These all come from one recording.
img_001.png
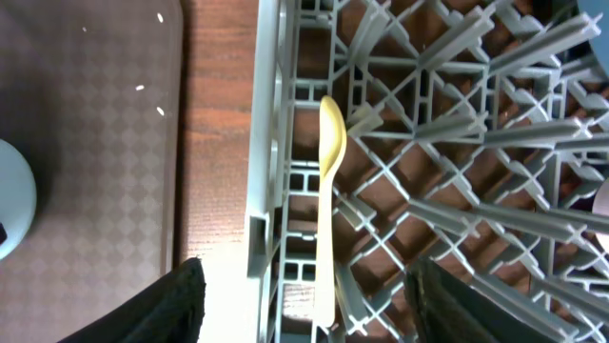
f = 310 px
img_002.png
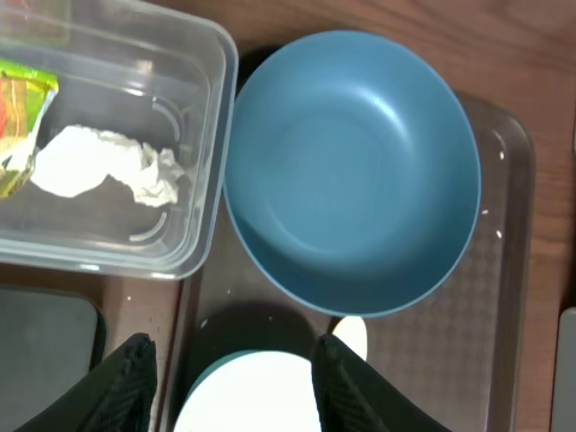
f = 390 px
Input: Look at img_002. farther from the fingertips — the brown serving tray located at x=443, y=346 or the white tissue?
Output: brown serving tray
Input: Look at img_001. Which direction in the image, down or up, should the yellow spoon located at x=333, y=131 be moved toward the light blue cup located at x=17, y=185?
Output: down
